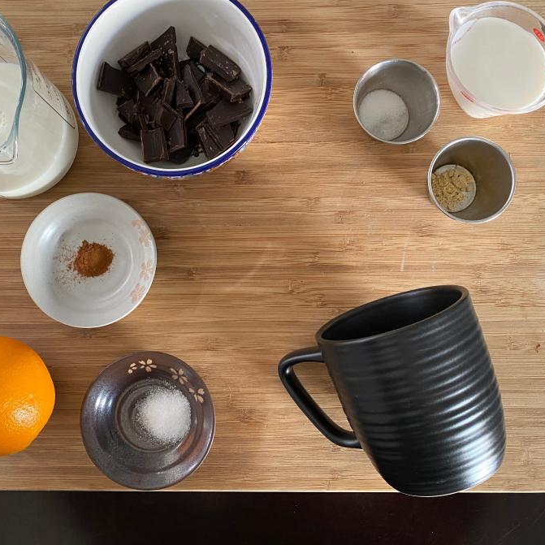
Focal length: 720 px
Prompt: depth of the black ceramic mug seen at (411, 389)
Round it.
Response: 37 centimeters

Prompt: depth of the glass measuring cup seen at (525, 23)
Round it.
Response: 47 centimeters

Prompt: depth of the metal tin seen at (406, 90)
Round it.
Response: 48 centimeters

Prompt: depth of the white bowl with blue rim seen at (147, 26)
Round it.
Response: 45 centimeters

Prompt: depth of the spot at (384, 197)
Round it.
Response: 48 centimeters

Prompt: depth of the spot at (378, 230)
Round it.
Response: 48 centimeters

